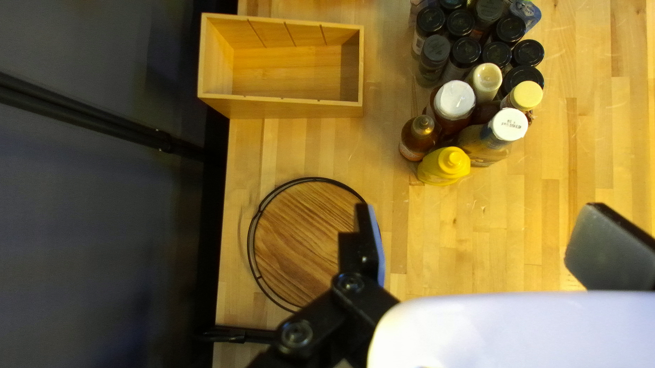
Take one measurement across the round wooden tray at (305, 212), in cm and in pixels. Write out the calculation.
Real span ≈ 24.0 cm
Endpoints: (272, 300), (322, 178)
Span in the image = √((322 - 272)² + (300 - 178)²) = 132 px
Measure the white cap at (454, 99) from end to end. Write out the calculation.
Real span ≈ 5.8 cm
Endpoints: (441, 115), (468, 84)
Span in the image = √((468 - 441)² + (115 - 84)²) = 41 px
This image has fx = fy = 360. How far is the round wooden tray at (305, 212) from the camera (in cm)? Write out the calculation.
Distance = focal length · real span / span in the image = 360 · 24.0 / 132 = 65.5 cm
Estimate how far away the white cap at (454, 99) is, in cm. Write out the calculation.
Distance = focal length · real span / span in the image = 360 · 5.8 / 41 = 50.9 cm
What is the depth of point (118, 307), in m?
0.640
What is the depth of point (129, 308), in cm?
66.9
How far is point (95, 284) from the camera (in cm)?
59.4
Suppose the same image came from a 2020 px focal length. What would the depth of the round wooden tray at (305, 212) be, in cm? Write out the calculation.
Distance = focal length · real span / span in the image = 2020 · 24.0 / 132 = 367.3 cm
